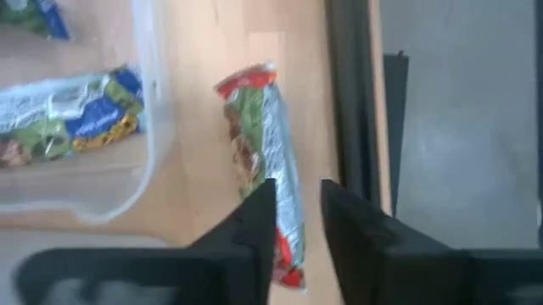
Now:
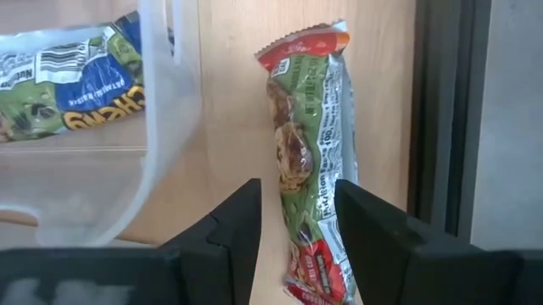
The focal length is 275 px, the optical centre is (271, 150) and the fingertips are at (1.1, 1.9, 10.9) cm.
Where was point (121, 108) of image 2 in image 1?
[114, 134]
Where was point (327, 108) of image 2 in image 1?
[267, 123]
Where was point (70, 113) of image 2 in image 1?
[77, 140]
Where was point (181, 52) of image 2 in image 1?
[160, 90]
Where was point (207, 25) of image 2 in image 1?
[174, 69]
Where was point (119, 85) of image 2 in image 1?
[113, 117]
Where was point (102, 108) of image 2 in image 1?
[101, 134]
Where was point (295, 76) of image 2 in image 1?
[242, 102]
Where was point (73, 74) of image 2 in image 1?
[77, 110]
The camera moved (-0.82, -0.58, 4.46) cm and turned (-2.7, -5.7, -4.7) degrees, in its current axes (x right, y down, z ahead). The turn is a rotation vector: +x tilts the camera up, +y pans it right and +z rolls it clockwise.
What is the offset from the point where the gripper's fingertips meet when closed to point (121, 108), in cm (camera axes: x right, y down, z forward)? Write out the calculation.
Match in image 1: (114, 134)
Lens distortion: small
Without the rotation = (114, 134) rotated by (2.7, 5.7, 4.7) degrees = (150, 111)
Parallax in x = 150 − 121 = 29 px
Pixels from centre = 150 − 271 = -121 px
Depth = (focal length × move right − pixels from centre × move ahead) / parallax = (275 × (-0.82) − (-121) × 4.46) / 29 = (-225.5 − (-539.66)) / 29 = 314.16 / 29 = 10.8 cm
Right of the camera = (x − centre x) × depth / focal length = (121 − 271) × 10.8 / 275 = -5.9 cm
Down from the camera = (y − centre y) × depth / focal length = (108 − 150) × 10.8 / 275 = -1.6 cm
From the fingertips = (right, down, depth) − fingertips = (-5.9, -1.6, 10.8) − (1.1, 1.9, 10.9) = (-7.0, -3.5, -0.1) cm
Is that point where the fingertips would close? no
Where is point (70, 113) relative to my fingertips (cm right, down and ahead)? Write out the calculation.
Match in image 1: (77, 140)
Lens distortion: small
Without the rotation = (77, 140) rotated by (2.7, 5.7, 4.7) degrees = (117, 114)
Parallax in x = 117 − 70 = 47 px
Pixels from centre = 117 − 271 = -154 px
Depth = (focal length × move right − pixels from centre × move ahead) / parallax = (275 × (-0.82) − (-154) × 4.46) / 47 = (-225.5 − (-686.84)) / 47 = 461.34 / 47 = 9.8 cm
Right of the camera = (x − centre x) × depth / focal length = (70 − 271) × 9.8 / 275 = -7.2 cm
Down from the camera = (y − centre y) × depth / focal length = (113 − 150) × 9.8 / 275 = -1.3 cm
From the fingertips = (right, down, depth) − fingertips = (-7.2, -1.3, 9.8) − (1.1, 1.9, 10.9) = (-8.3, -3.2, -1.1) cm
Is that point where the fingertips would close? no
